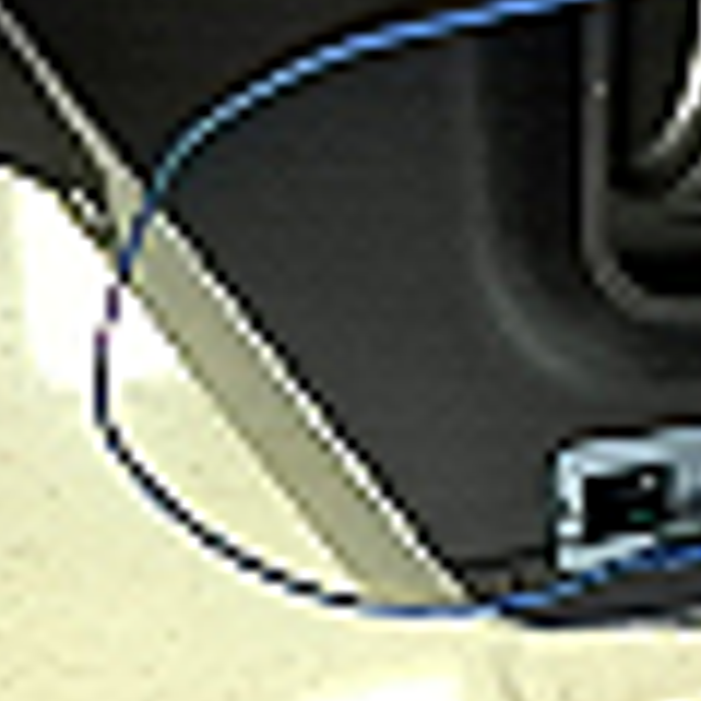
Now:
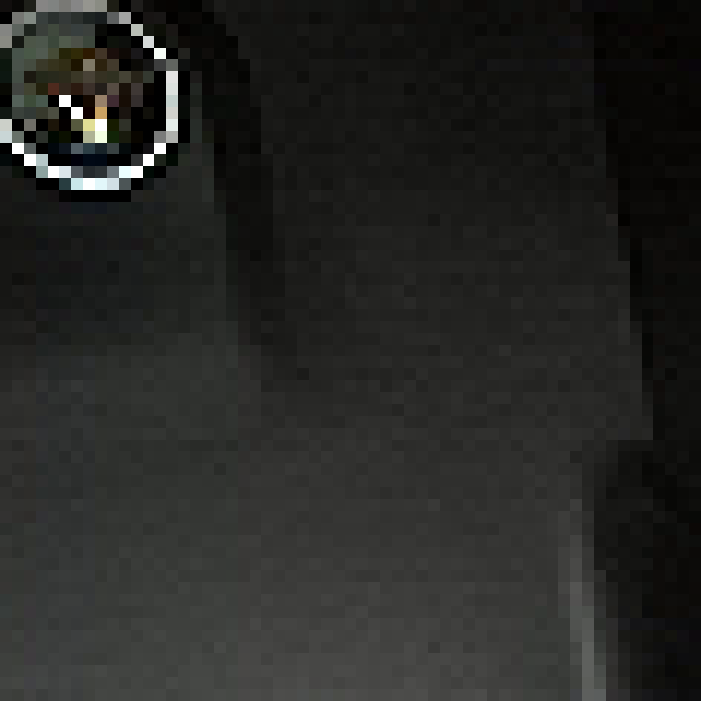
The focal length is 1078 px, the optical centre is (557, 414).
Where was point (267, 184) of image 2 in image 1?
out of view
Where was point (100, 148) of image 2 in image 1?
out of view
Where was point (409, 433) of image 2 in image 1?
out of view
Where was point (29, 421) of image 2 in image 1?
out of view
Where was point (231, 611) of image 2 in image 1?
out of view
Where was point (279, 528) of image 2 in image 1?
out of view
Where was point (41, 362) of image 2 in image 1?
out of view
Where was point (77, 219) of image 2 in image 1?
out of view
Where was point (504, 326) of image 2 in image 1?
out of view
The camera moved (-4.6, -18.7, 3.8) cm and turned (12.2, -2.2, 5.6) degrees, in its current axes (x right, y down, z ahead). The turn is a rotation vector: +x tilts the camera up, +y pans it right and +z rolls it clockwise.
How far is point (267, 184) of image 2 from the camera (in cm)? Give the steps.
In image 1: out of view, so can't triangulate
Depth by eye ≈ 34.7 cm
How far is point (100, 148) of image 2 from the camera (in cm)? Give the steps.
In image 1: out of view, so can't triangulate
Depth by eye ≈ 32.1 cm
